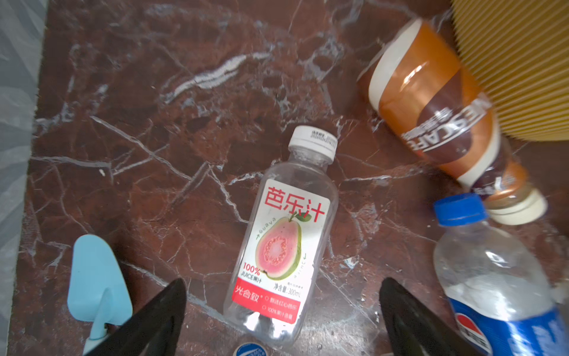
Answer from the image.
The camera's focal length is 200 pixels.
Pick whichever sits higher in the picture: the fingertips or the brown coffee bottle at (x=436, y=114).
In the picture, the brown coffee bottle at (x=436, y=114) appears higher than the fingertips.
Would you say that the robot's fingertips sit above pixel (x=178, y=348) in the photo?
Yes.
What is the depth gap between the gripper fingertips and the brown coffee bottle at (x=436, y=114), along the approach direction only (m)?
Roughly 0.078 metres.
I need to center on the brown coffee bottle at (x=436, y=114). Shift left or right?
For the brown coffee bottle at (x=436, y=114), it's right.
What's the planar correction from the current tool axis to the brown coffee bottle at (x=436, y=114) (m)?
It's 0.108 metres to the right and 0.062 metres up.
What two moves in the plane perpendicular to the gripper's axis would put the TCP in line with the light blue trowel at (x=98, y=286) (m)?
Aligning the claw with the light blue trowel at (x=98, y=286) in the end effector's frame takes 0.188 metres to the left and 0.097 metres down.
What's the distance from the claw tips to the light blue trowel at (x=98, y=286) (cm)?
Looks like 22.5 centimetres.
